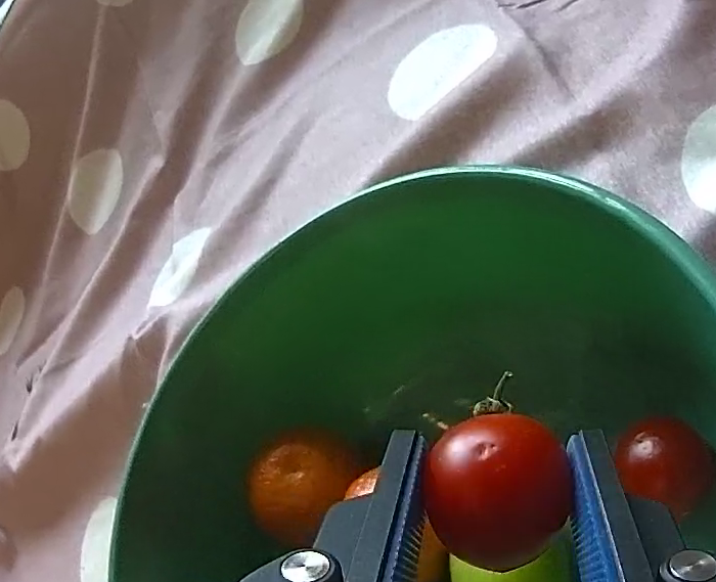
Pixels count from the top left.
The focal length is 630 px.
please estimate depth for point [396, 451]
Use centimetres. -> Approx. 11.0cm
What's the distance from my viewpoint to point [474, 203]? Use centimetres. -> Approx. 16.9cm
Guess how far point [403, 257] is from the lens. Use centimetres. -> Approx. 19.6cm
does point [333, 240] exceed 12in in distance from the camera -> No
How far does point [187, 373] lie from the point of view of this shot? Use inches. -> Approx. 8.5in
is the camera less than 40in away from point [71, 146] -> Yes
